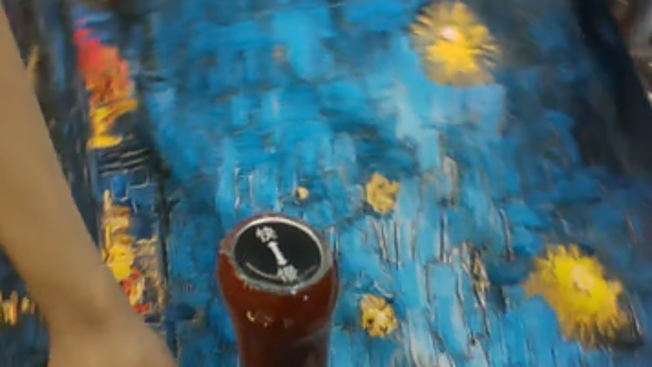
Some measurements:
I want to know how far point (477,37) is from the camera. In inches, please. That's 21.5 in.
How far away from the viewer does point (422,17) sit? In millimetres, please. That's 552 mm.
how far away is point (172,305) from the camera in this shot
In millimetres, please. It's about 494 mm away.
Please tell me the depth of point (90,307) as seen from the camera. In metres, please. 0.379 m from the camera.
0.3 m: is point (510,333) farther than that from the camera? Yep
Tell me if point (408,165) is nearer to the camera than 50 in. Yep
